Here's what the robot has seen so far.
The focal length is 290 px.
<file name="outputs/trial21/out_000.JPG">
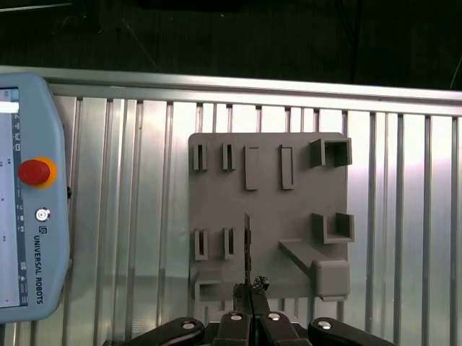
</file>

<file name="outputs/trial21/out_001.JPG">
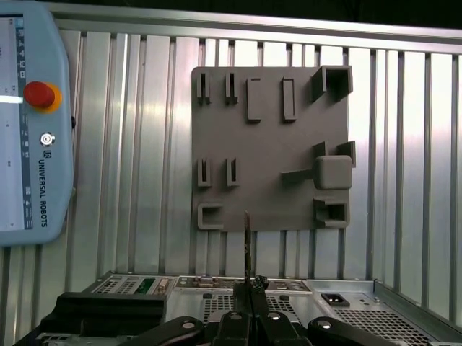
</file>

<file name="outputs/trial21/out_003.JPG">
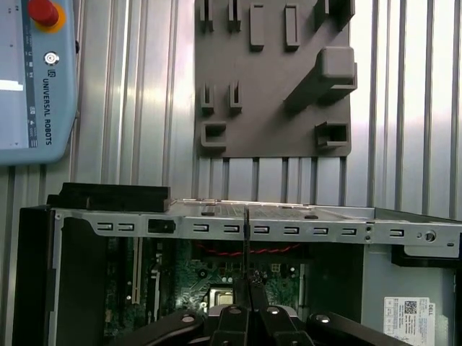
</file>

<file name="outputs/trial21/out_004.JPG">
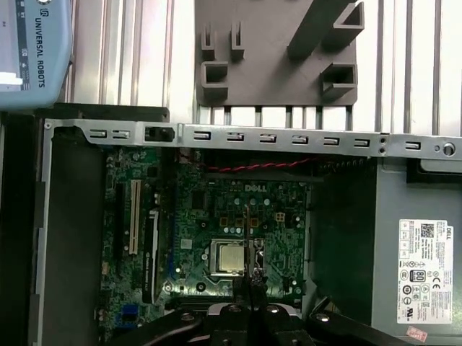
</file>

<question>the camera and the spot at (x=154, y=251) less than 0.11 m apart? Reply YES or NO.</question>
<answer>NO</answer>
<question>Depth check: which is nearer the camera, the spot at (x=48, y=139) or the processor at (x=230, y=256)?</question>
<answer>spot at (x=48, y=139)</answer>
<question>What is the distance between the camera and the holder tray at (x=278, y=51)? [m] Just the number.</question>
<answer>0.362</answer>
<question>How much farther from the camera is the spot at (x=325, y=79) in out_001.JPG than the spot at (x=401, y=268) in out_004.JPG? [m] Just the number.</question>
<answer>0.162</answer>
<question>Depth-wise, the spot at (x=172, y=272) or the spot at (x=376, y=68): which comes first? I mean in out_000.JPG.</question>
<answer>spot at (x=172, y=272)</answer>
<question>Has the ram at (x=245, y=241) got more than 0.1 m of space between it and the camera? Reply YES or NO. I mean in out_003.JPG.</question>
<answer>YES</answer>
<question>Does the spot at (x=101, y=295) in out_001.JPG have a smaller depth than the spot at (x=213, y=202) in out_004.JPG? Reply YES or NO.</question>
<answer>YES</answer>
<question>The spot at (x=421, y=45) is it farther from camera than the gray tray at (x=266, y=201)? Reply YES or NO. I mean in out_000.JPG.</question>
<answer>YES</answer>
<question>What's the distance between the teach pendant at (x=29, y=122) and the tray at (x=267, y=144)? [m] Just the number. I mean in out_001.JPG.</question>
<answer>0.291</answer>
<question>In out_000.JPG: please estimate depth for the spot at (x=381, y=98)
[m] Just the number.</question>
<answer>0.393</answer>
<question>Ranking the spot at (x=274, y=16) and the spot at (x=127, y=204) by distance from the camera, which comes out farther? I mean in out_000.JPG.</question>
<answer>spot at (x=274, y=16)</answer>
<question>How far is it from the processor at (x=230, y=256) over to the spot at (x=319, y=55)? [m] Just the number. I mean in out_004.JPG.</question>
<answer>0.277</answer>
